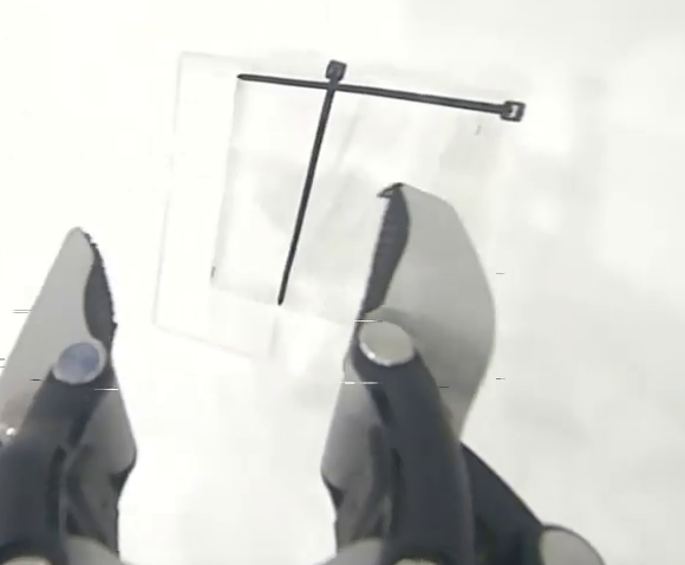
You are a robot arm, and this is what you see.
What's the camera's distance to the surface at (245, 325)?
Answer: 218 mm
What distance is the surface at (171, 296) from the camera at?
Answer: 220 mm
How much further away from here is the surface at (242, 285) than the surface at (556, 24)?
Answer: 42 mm
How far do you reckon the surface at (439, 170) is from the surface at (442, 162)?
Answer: 3 mm
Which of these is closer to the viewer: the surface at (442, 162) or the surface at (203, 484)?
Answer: the surface at (442, 162)
